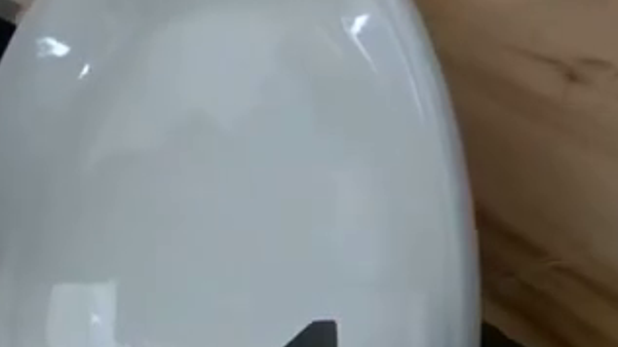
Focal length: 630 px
Which sits closer to the camera, the spot at x=581, y=131 or the spot at x=90, y=336, in this frame? Reply in plain English.
Answer:
In this photo, of the spot at x=581, y=131 and the spot at x=90, y=336, the one closer to the camera is the spot at x=581, y=131.
Give me the depth of the spot at x=254, y=336. Reply in plain English.
Answer:
From the lens, the spot at x=254, y=336 is about 14.1 cm away.
Estimate how far from the lens the spot at x=246, y=328 is. Reply in plain English.
Answer:
The range from the camera to the spot at x=246, y=328 is 14.3 cm.
